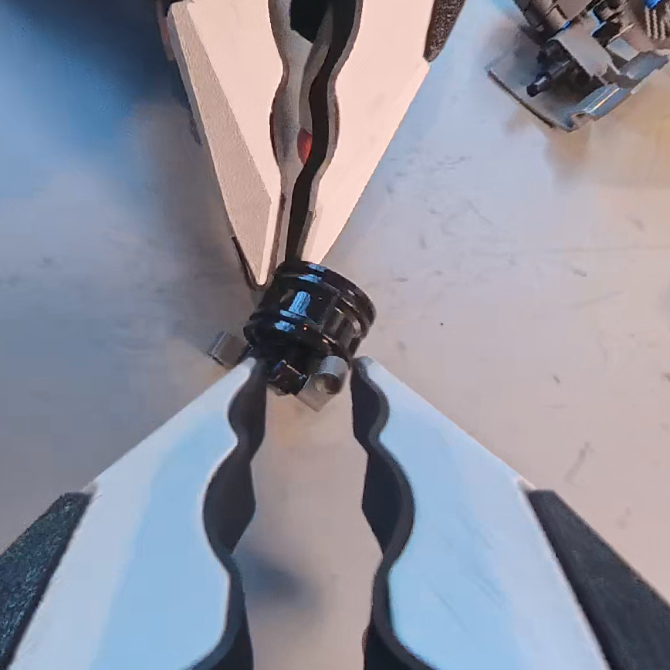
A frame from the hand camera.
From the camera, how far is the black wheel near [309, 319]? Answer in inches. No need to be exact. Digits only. 6
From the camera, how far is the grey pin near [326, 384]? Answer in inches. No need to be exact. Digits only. 6
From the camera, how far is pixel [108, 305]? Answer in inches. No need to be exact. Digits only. 7
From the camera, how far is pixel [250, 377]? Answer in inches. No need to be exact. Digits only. 5
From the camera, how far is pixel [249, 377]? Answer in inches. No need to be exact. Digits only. 5
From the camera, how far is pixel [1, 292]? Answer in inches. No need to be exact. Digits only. 7
